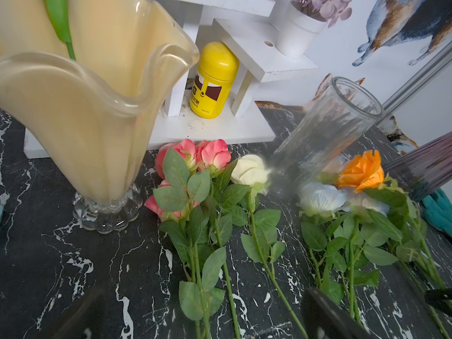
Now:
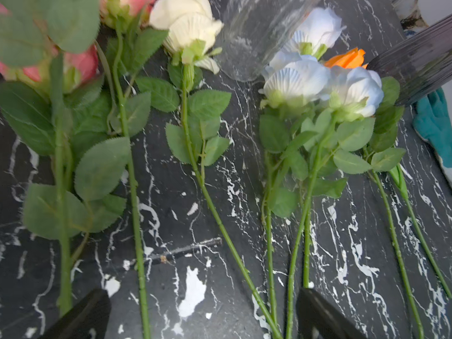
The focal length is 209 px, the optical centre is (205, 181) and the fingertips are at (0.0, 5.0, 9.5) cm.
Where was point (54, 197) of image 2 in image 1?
[195, 290]
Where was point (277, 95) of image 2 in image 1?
[311, 209]
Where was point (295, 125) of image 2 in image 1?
[329, 230]
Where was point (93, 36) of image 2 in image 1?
[207, 191]
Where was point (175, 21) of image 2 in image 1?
[244, 173]
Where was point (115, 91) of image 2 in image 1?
[212, 216]
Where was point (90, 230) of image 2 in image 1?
[206, 314]
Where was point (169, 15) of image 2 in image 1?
[240, 169]
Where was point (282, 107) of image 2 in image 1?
[316, 216]
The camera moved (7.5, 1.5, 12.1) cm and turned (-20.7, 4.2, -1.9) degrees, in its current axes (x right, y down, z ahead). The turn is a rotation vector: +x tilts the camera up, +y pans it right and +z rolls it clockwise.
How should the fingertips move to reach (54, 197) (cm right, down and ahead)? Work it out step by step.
Match in image 1: (195, 290)
Lens distortion: small
Corrected for the turn = (195, 290) rotated by (20.7, -4.2, 1.9) degrees = (179, 206)
Disparity in x = 179 - 54 = 125 px
Pixels from centre = 179 - 205 = -26 px
Depth = (focal length * move right - pixels from centre * move ahead) / disparity = (209 * 7.5 - (-26) * 12.1) / 125 = (1567.5 - (-314.6)) / 125 = 1882.1 / 125 = 15.1 cm
Right of the camera ≈ -10.9 cm
Down from the camera ≈ 1.0 cm
Offset = (right, down, depth) - fingertips = (-10.9, 1.0, 15.1) - (0.0, 5.0, 9.5) = (-10.9, -4.0, 5.6) cm
Between the fingers? no
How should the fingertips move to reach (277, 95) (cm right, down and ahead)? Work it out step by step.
Match in image 1: (311, 209)
Lens distortion: small, but non-square pixels can throw off triangulation
Depth ≈ 25.8 cm
Right of the camera ≈ 8.9 cm
Down from the camera ≈ -9.9 cm
Offset = (right, down, depth) - fingertips = (8.9, -9.9, 25.8) - (0.0, 5.0, 9.5) = (8.9, -14.9, 16.3) cm
Between the fingers? no
